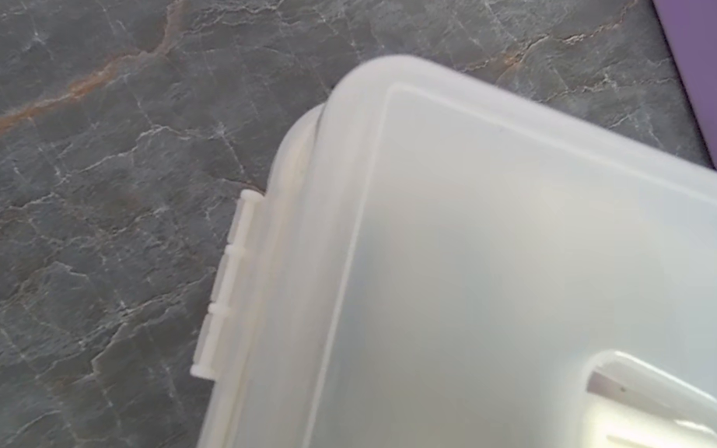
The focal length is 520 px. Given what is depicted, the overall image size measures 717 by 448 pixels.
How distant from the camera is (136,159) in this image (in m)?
0.216

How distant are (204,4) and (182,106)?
1.86 inches

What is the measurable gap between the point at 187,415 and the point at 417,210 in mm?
143

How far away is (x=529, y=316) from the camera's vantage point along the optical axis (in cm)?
10.8

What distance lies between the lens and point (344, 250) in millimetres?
101

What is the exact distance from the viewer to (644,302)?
11.4cm

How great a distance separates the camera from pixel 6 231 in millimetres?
200

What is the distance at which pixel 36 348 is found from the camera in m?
0.196

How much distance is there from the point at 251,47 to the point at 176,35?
1.26 inches

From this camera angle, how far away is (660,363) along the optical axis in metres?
0.113

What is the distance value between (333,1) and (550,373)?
0.200 m

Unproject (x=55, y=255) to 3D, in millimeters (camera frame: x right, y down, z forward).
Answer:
(-115, 11, 203)

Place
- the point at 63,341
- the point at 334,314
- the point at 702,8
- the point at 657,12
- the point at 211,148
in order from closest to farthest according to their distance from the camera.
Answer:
the point at 334,314
the point at 63,341
the point at 211,148
the point at 702,8
the point at 657,12

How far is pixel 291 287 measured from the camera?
0.329ft

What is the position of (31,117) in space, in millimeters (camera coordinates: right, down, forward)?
(-129, -40, 209)

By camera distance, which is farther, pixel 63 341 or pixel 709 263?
pixel 63 341

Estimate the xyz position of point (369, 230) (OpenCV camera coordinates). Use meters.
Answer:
(0.002, 0.001, 0.103)

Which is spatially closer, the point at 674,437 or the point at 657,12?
the point at 674,437

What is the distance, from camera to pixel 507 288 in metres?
0.108

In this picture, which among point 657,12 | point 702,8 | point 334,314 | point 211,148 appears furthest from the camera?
point 657,12

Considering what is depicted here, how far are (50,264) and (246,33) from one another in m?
0.122

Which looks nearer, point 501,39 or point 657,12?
point 501,39

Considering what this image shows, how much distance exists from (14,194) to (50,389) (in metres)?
0.070
